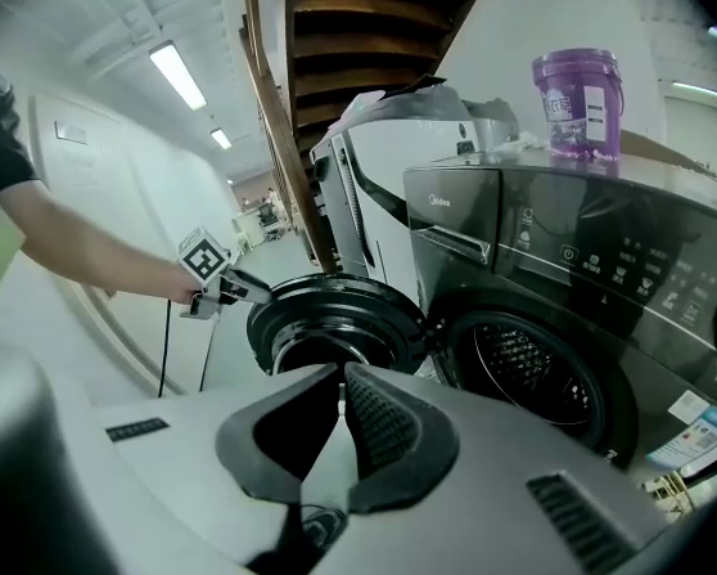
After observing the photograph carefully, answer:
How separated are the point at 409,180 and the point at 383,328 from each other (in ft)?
0.902

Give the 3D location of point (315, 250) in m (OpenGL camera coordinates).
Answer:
(-0.376, 0.326, -1.648)

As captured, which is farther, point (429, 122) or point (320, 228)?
point (320, 228)

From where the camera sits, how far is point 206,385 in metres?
1.036

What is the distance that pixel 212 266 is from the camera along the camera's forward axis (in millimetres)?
278

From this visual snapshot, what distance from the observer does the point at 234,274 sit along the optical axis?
13.17 inches

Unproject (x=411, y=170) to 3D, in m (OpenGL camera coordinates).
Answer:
(0.097, 0.203, -0.302)

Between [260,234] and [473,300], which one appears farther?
[260,234]

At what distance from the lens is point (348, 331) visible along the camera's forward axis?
1.136 feet

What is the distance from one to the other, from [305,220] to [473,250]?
1.479m

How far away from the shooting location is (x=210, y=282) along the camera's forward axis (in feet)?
0.930

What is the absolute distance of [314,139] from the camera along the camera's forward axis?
4.487 feet

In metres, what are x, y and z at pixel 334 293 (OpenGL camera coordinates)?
(-0.042, -0.012, -0.339)

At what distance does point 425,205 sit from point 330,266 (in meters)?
1.526

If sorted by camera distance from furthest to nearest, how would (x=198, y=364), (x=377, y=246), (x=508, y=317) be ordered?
(x=198, y=364) > (x=377, y=246) > (x=508, y=317)

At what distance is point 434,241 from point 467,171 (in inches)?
5.57

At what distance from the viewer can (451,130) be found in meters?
0.467

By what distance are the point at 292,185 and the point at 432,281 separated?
4.609 ft

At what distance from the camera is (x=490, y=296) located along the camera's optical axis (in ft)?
0.859

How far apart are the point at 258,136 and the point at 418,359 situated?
5.175 metres

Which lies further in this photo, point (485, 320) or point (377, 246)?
point (377, 246)

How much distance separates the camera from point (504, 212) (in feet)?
0.605

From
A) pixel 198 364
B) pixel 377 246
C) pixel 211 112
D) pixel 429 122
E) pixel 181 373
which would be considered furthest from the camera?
pixel 211 112
